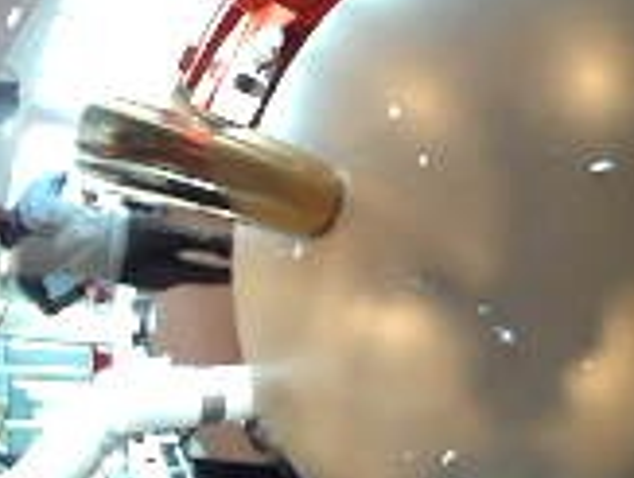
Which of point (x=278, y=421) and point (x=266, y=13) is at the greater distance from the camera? point (x=266, y=13)
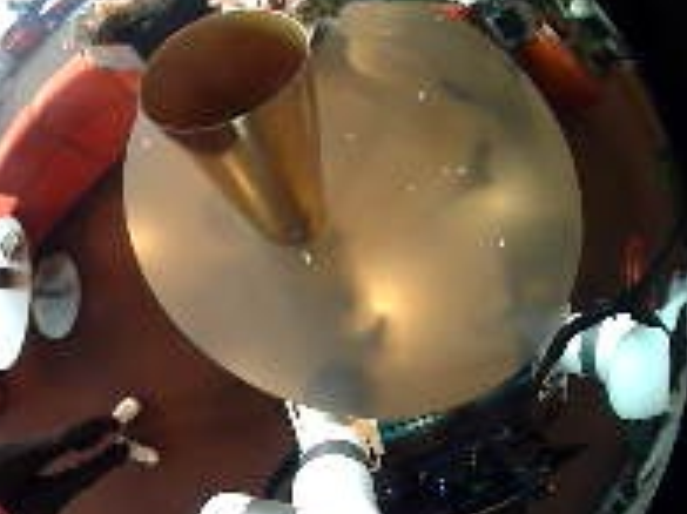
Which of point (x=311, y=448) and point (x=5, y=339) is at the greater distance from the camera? point (x=5, y=339)
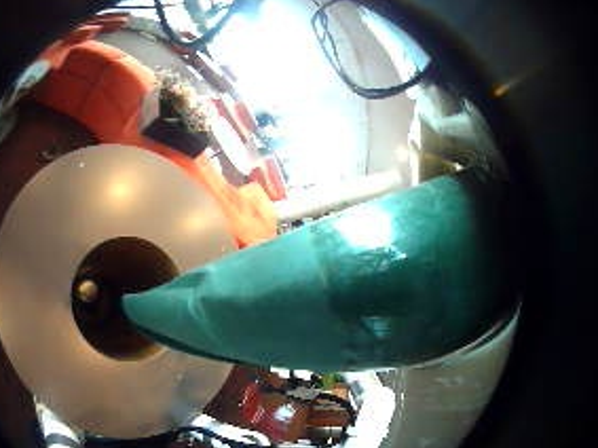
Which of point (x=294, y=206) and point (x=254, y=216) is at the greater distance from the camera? point (x=294, y=206)
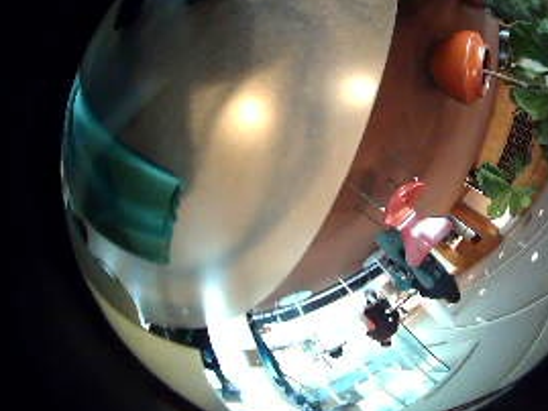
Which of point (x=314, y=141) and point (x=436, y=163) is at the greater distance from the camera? point (x=436, y=163)
